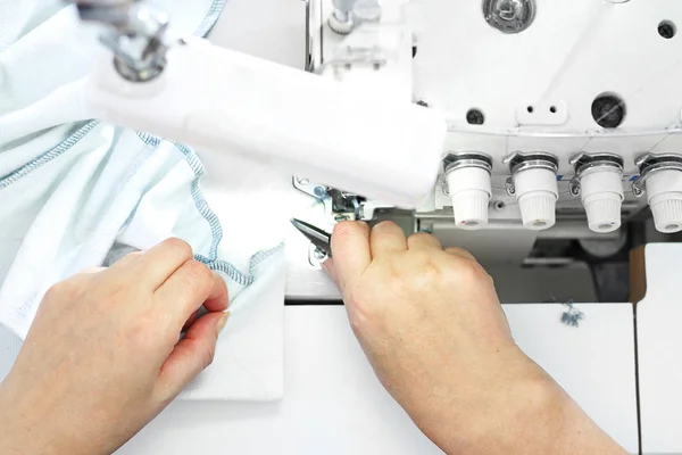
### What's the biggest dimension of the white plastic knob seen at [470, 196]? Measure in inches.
Looks like 1.3in.

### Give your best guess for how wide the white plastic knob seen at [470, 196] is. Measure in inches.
I'd estimate 0.9in.

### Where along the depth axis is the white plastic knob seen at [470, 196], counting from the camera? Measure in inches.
The depth is 24.7in.

